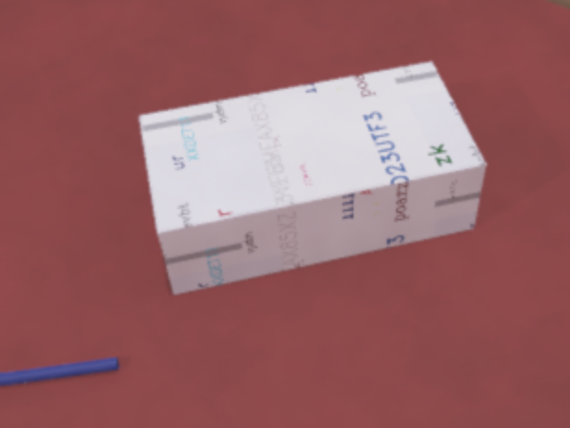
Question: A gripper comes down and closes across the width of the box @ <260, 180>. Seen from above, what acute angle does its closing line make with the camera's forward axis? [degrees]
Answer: 13°

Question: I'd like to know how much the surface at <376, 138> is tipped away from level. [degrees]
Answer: 0°

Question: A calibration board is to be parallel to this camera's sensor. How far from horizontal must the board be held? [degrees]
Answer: 39°

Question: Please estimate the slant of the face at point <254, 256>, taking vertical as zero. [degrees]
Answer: 0°

